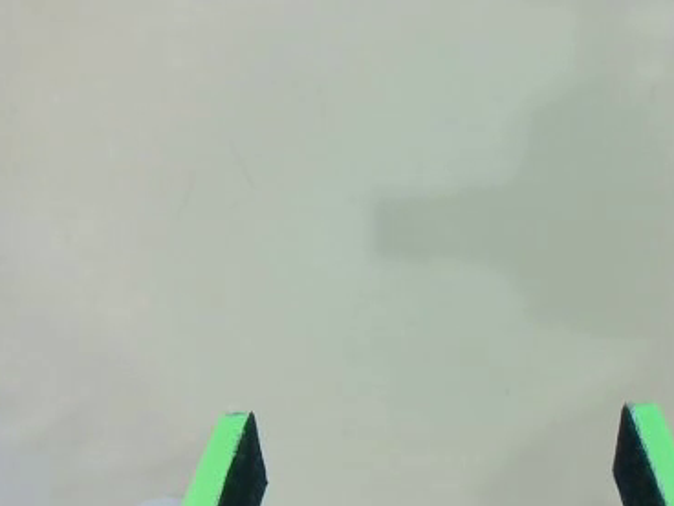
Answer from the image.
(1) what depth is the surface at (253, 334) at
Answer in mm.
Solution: 338
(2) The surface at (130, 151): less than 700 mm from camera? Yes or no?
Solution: Yes
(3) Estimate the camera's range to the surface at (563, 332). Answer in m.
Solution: 0.311
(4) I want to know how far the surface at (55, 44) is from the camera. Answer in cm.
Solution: 32.7
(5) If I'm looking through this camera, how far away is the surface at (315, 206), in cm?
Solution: 32.0
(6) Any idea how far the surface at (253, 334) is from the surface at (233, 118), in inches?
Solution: 4.3
